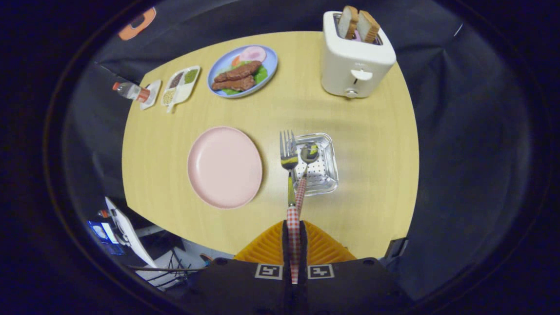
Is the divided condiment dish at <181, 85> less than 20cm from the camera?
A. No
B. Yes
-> A
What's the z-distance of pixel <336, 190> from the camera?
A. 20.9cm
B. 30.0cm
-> B
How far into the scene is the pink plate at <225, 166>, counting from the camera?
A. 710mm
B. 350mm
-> B
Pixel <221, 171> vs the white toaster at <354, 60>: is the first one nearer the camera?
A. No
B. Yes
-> A
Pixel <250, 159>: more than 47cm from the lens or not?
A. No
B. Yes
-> A
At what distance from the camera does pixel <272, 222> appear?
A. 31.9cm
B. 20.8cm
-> A
